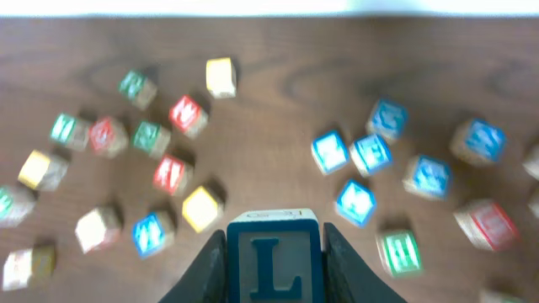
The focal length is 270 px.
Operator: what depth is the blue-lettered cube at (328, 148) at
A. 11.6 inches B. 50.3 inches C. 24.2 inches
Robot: A
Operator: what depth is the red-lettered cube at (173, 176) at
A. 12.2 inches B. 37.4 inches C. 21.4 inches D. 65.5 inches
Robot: A
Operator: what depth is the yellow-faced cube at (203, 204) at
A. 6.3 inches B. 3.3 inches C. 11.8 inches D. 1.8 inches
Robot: C
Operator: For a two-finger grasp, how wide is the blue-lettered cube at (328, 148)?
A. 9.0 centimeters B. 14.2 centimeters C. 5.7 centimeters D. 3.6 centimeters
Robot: D
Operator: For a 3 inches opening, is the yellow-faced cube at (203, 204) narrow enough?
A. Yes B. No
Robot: A
